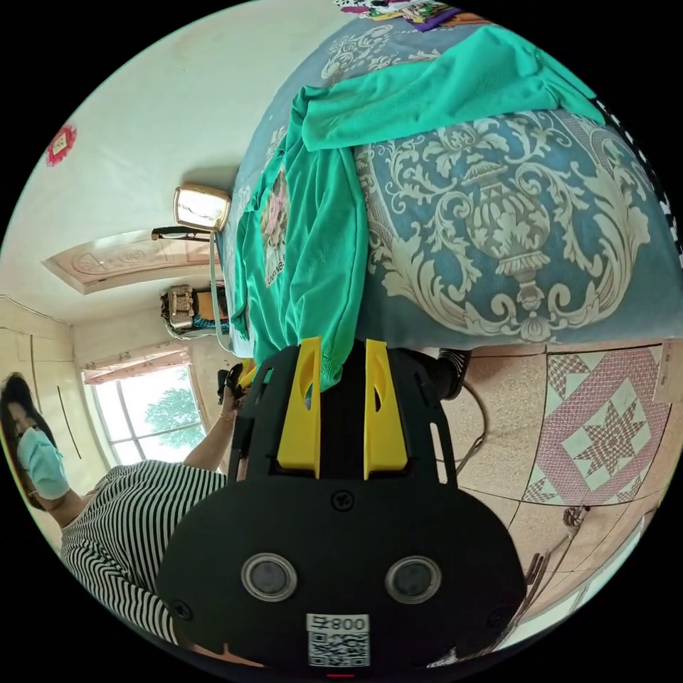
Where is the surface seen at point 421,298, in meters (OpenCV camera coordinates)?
(0.092, -0.058, 0.225)

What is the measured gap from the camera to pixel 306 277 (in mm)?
355

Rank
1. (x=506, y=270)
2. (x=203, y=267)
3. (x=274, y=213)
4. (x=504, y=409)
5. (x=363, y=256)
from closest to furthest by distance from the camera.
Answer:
(x=506, y=270) < (x=363, y=256) < (x=274, y=213) < (x=504, y=409) < (x=203, y=267)

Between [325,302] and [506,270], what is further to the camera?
[325,302]

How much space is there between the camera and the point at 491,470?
0.696 metres

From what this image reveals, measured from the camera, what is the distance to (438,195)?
18.0cm

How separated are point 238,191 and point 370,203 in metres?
1.214

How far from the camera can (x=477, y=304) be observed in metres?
0.176

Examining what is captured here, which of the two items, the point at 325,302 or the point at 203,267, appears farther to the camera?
the point at 203,267

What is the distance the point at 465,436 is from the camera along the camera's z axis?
807 millimetres

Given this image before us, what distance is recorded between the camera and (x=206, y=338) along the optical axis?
11.915ft

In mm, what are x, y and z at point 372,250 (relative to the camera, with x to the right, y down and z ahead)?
(41, -142, 272)

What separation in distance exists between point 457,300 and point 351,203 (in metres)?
0.233

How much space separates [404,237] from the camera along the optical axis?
225 mm

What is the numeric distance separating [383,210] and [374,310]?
149 mm

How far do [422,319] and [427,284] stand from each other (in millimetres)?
45

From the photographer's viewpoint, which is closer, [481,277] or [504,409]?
[481,277]

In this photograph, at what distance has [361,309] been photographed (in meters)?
0.304

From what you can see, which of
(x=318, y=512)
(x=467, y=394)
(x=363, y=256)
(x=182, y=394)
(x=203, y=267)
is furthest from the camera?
(x=182, y=394)

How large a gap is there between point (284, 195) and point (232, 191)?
3.557 ft

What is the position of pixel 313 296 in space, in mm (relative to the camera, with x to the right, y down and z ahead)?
(-52, -83, 320)

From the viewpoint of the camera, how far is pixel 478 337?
202 millimetres

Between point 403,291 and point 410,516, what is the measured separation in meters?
0.239
